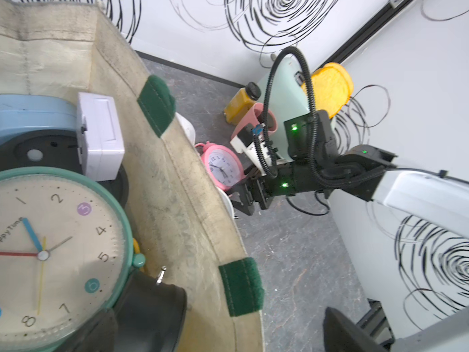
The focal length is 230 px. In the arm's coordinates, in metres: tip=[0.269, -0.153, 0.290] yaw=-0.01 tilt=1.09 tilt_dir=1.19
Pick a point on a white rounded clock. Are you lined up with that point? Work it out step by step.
White rounded clock: pixel (21, 259)
Where the gripper would land if lowered vertically: (150, 319)
Offset right in the picture ≈ -0.085 m
Offset up in the picture ≈ 0.035 m
Picture right, in the arm's axes = (cos(yaw), sin(yaw)) = (cos(-0.01), sin(-0.01)) = (1.000, -0.010)
Picture up, in the arm's axes = (-sin(yaw), cos(yaw)) = (0.010, 1.000)
Move = offset right × picture right + offset up × picture up = -0.085 × (1.000, -0.010) + 0.035 × (0.010, 1.000) = (-0.085, 0.036) m
Target = tip + move = (0.269, -0.153) + (-0.085, 0.036) = (0.184, -0.117) m
Distance to move = √((-0.085)² + 0.036²) = 0.092 m
Lined up (within 0.02 m)? 0.092 ≥ 0.02, so no
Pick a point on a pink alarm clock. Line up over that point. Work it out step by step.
Pink alarm clock: pixel (223, 164)
Where the gripper would land if lowered vertically: (150, 319)
Offset right in the picture ≈ 0.167 m
Offset up in the picture ≈ 0.270 m
Picture right, in the arm's axes = (cos(yaw), sin(yaw)) = (cos(-0.01), sin(-0.01)) = (1.000, -0.010)
Picture up, in the arm's axes = (-sin(yaw), cos(yaw)) = (0.010, 1.000)
Move = offset right × picture right + offset up × picture up = 0.167 × (1.000, -0.010) + 0.270 × (0.010, 1.000) = (0.170, 0.268) m
Target = tip + move = (0.269, -0.153) + (0.170, 0.268) = (0.439, 0.115) m
Distance to move = √(0.170² + 0.268²) = 0.317 m
Lined up already (within 0.02 m)? 0.317 ≥ 0.02, so no
